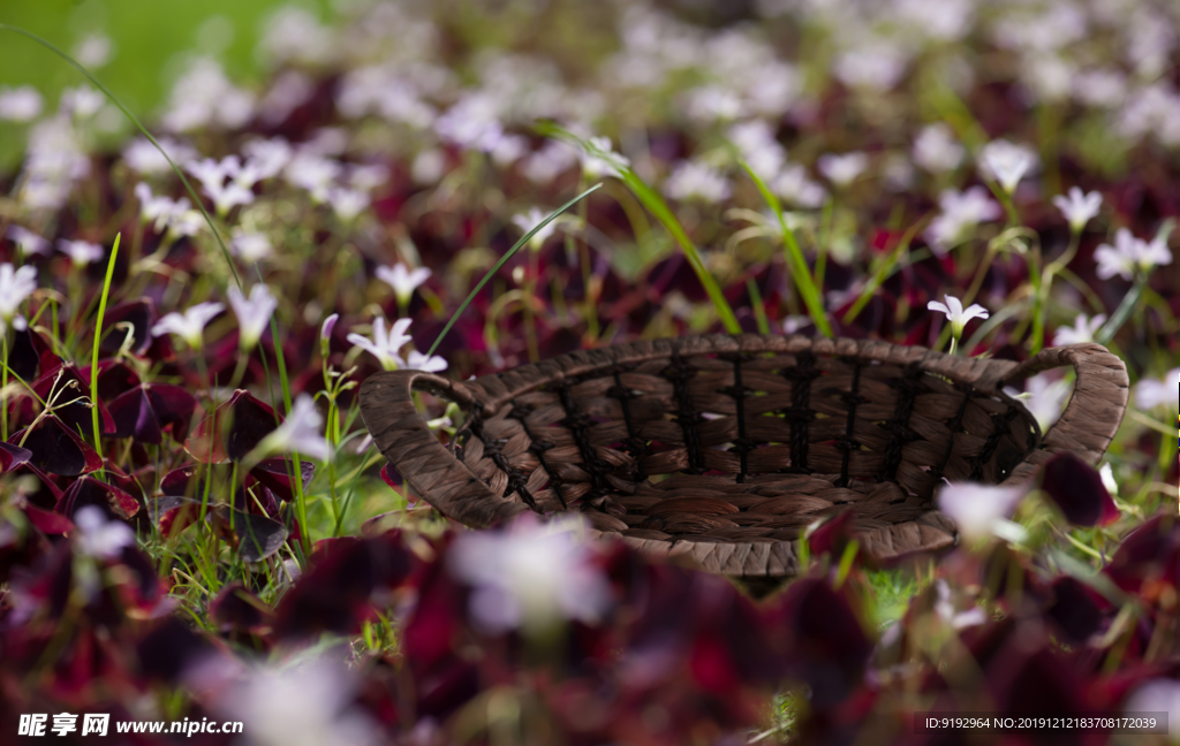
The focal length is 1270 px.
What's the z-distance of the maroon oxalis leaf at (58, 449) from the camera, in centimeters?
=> 41.2 cm
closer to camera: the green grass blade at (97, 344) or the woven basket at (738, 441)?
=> the green grass blade
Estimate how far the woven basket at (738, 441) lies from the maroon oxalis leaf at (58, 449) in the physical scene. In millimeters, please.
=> 253 mm
